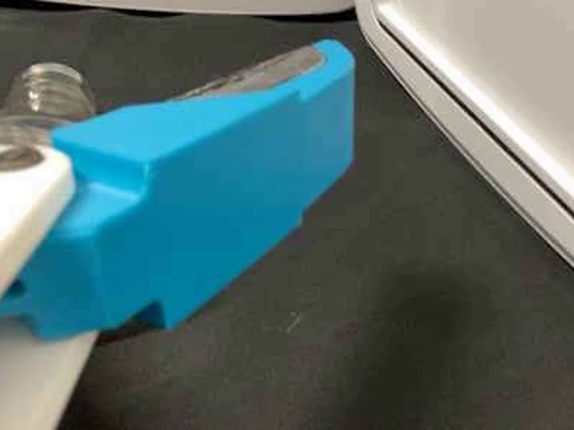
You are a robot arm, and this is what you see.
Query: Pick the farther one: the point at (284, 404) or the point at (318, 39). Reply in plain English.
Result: As for the point at (284, 404) and the point at (318, 39), the farther away is the point at (318, 39).
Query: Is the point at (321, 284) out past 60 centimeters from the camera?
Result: No.
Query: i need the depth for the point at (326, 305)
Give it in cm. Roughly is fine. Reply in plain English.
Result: Looking through the camera, the point at (326, 305) is about 25 centimeters away.
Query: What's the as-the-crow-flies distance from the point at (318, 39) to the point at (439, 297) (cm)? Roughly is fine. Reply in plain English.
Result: The distance from the point at (318, 39) to the point at (439, 297) is 20 centimeters.
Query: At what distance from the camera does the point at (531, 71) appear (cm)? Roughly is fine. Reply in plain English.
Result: Looking through the camera, the point at (531, 71) is about 25 centimeters away.
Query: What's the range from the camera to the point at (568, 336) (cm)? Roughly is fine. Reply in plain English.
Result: In this image, the depth of the point at (568, 336) is roughly 24 centimeters.
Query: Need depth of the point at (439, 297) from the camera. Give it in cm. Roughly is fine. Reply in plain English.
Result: The point at (439, 297) is at a depth of 25 centimeters.
